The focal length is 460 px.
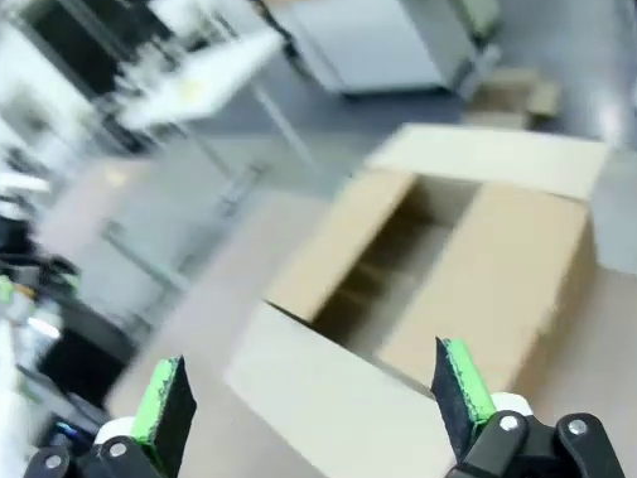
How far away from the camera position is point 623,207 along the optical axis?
1349 millimetres

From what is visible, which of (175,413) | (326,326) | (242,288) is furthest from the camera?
(242,288)

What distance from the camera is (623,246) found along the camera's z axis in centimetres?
127.1

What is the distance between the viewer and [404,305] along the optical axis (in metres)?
0.615

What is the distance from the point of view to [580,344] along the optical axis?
1.435 feet

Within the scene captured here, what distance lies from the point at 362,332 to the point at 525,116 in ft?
5.019

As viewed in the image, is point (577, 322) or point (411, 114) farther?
point (411, 114)

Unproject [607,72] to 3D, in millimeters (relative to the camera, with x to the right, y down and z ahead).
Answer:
(1357, -782, 1755)

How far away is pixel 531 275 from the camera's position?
1.328 ft

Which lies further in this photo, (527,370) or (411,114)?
(411,114)

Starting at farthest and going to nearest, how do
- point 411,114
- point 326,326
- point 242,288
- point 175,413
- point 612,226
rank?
point 411,114
point 612,226
point 242,288
point 326,326
point 175,413

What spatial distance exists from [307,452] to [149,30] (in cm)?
528.9

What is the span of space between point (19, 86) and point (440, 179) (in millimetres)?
4928

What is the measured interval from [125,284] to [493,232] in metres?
3.020

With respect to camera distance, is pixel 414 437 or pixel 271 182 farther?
pixel 271 182

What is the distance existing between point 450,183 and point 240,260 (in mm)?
489

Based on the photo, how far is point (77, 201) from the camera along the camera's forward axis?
1.987 m

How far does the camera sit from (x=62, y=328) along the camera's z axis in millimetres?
1544

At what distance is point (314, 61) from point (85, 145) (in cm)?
307.1

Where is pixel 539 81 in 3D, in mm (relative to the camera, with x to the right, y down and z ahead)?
(1006, -717, 1842)

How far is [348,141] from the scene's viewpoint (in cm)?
262.2

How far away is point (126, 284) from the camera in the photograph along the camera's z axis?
3017 millimetres

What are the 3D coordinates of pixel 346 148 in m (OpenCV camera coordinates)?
(0.160, -0.517, 2.584)
